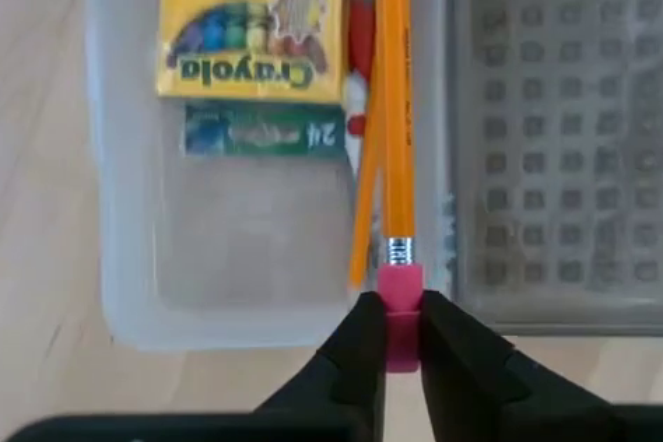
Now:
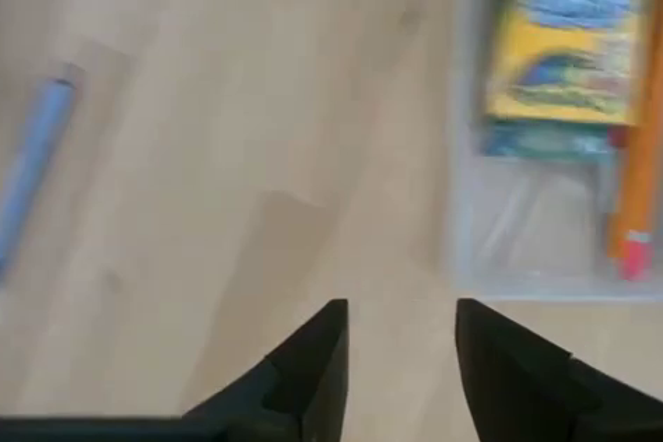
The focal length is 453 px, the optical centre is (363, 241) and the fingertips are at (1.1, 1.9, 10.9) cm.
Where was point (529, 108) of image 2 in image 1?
[207, 86]
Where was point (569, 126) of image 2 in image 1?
[279, 109]
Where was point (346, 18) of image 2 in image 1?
out of view
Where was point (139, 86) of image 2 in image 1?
out of view
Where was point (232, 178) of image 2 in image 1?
out of view
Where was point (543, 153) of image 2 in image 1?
[262, 147]
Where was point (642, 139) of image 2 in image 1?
[375, 123]
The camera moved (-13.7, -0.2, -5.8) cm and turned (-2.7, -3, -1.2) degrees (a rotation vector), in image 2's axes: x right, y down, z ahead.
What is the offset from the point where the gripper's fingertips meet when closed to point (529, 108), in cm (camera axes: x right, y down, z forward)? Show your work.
In image 1: (207, 86)
Lens distortion: small
Corrected for the turn = (207, 86) rotated by (2.7, 3, 1.2) degrees = (234, 62)
Disparity in x = 234 - 529 = -295 px
Pixels from centre = 234 - 363 = -129 px
Depth = (focal length × move right - pixels from centre × move ahead) / disparity = (453 × (-13.7) - (-129) × (-5.8)) / (-295) = (-6206.1 - 748.2) / (-295) = -6954.3 / (-295) = 23.6 cm
Right of the camera = (x - centre x) × depth / focal length = (529 - 363) × 23.6 / 453 = 8.6 cm
Down from the camera = (y - centre y) × depth / focal length = (108 - 241) × 23.6 / 453 = -6.9 cm
Offset = (right, down, depth) - fingertips = (8.6, -6.9, 23.6) - (1.1, 1.9, 10.9) = (7.5, -8.8, 12.7) cm
Between the fingers? no
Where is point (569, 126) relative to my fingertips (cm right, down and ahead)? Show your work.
In image 1: (279, 109)
Lens distortion: small
Corrected for the turn = (279, 109) rotated by (2.7, 3, 1.2) degrees = (305, 85)
Disparity in x = 305 - 569 = -264 px
Pixels from centre = 305 - 363 = -58 px
Depth = (focal length × move right - pixels from centre × move ahead) / disparity = (453 × (-13.7) - (-58) × (-5.8)) / (-264) = (-6206.1 - 336.4) / (-264) = -6542.5 / (-264) = 24.8 cm
Right of the camera ≈ 11.4 cm
Down from the camera ≈ -6.4 cm
Offset = (right, down, depth) - fingertips = (11.4, -6.4, 24.8) - (1.1, 1.9, 10.9) = (10.3, -8.3, 13.9) cm
Between the fingers? no
